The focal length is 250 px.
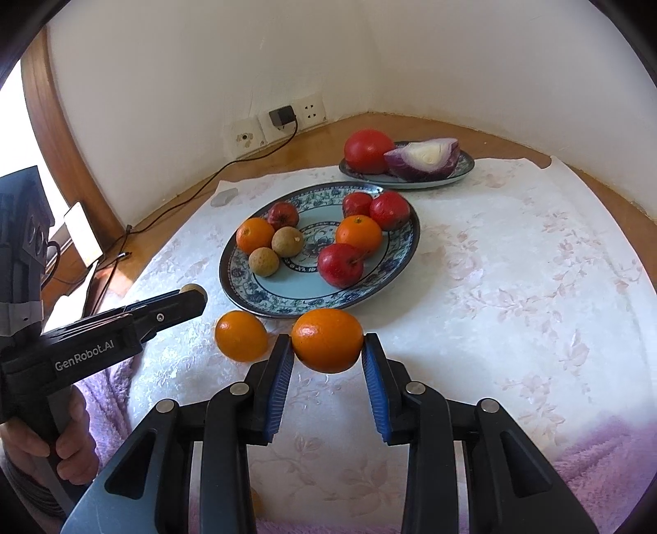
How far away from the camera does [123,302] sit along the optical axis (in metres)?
0.256

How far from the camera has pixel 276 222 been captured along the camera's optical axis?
0.228 metres

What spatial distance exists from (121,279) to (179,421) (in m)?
0.382

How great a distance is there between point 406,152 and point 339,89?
0.524 m

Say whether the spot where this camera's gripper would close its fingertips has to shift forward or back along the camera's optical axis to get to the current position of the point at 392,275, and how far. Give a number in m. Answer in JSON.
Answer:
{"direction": "forward", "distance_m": 0.029}

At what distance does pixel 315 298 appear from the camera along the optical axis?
0.177 meters

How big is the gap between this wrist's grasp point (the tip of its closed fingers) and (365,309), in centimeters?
4.7

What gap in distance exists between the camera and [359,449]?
0.107 metres

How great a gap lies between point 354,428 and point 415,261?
127 mm

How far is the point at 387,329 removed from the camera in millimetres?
153

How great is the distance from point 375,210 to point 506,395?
0.157 metres

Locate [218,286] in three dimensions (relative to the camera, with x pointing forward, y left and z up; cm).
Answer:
(22.2, 10.4, -0.9)

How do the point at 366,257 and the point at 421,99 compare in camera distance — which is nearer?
the point at 366,257

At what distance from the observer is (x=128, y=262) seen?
34.5cm

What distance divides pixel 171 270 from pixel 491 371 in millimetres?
328

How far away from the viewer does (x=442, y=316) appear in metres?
0.149

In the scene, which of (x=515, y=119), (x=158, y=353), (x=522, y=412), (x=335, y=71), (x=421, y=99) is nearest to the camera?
(x=522, y=412)

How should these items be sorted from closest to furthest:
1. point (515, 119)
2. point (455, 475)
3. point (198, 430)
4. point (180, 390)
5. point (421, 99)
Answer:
point (455, 475) < point (198, 430) < point (180, 390) < point (515, 119) < point (421, 99)

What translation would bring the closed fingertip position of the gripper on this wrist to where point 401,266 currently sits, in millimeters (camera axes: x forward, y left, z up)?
(32, -46, 43)

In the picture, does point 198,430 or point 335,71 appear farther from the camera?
point 335,71

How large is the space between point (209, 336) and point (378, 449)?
0.489 feet

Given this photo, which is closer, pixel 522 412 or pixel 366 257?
pixel 522 412

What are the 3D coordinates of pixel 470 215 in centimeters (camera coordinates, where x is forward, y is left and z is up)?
(20.8, -13.4, 5.7)

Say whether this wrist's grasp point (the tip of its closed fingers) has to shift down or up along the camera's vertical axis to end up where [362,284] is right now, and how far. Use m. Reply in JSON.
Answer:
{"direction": "up", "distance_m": 0.031}

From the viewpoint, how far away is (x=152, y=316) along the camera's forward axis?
11.6 cm

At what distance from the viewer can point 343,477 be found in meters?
0.098

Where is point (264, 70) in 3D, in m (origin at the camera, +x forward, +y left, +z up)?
(0.444, 0.155, 0.492)
